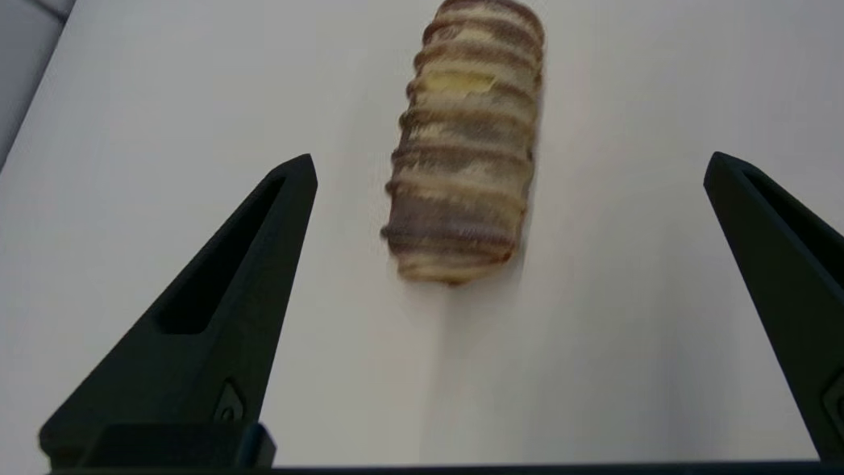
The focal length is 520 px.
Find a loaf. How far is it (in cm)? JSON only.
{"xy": [464, 137], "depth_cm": 23.6}
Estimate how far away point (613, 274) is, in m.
0.26
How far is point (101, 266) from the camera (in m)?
0.29
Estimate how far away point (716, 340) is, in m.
0.25
